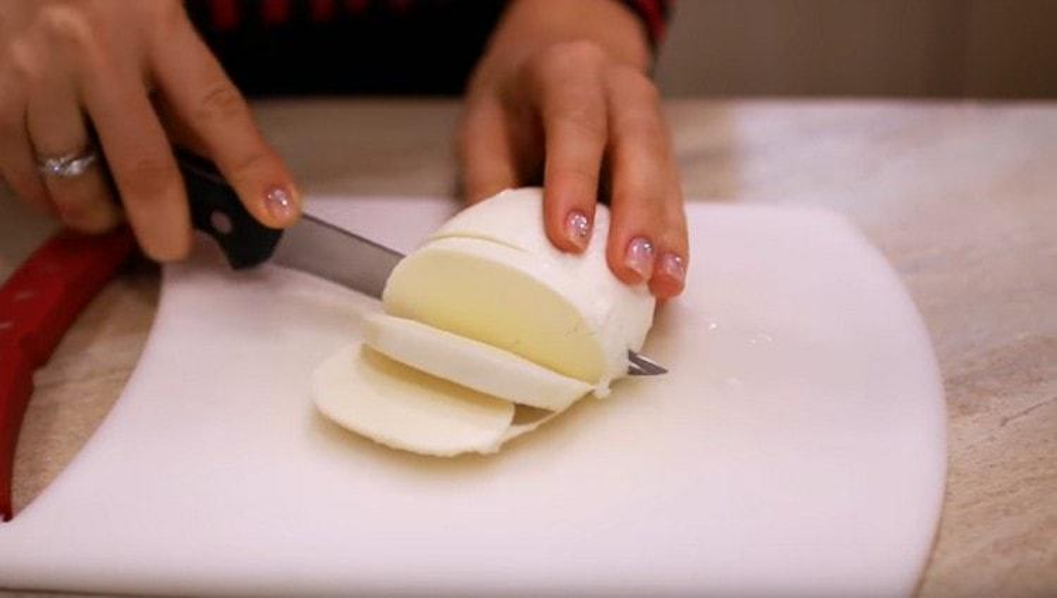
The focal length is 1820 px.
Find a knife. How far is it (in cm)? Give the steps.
Position in the image: (302, 241)
Opposite edges: (188, 195), (661, 373)
Size in pixels = sqrt((661 - 188)**2 + (373 - 195)**2) = 505 px
Actual size ~ 18.3 cm
Depth = focal length * actual size / size in pixels = 1820 * 18.3 / 505 = 66.0 cm
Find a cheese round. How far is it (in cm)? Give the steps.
Position in the image: (523, 289)
Opposite edges: (413, 253), (644, 332)
Size in pixels = sqrt((644 - 413)**2 + (332 - 253)**2) = 244 px
Actual size ~ 7.9 cm
Depth = focal length * actual size / size in pixels = 1820 * 7.9 / 244 = 58.9 cm
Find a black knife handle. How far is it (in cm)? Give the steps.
Position in the image: (224, 213)
Opposite edges: (174, 150), (262, 261)
Size in pixels = sqrt((262 - 174)**2 + (261 - 150)**2) = 142 px
Actual size ~ 5.2 cm
Depth = focal length * actual size / size in pixels = 1820 * 5.2 / 142 = 66.6 cm
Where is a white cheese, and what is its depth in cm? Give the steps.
Position in the image: (471, 363)
Opposite edges: (364, 326), (578, 397)
Size in pixels = sqrt((578 - 364)**2 + (397 - 326)**2) = 225 px
Actual size ~ 7.2 cm
Depth = focal length * actual size / size in pixels = 1820 * 7.2 / 225 = 58.2 cm
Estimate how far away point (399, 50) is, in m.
0.86
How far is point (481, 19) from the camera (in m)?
0.86
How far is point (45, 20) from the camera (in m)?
0.63
